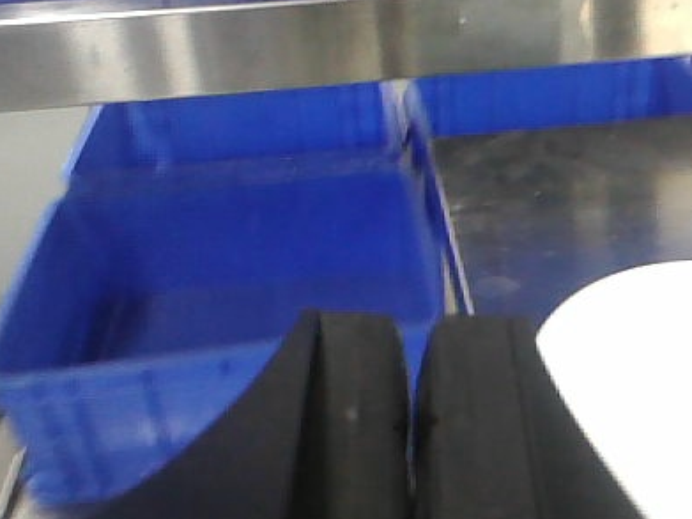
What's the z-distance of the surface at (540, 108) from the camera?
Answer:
108.6 cm
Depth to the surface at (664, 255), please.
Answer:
47.0 cm
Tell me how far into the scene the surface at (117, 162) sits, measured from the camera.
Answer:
123.6 cm
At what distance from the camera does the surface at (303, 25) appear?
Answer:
54.4 cm
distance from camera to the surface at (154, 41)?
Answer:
54.6 cm
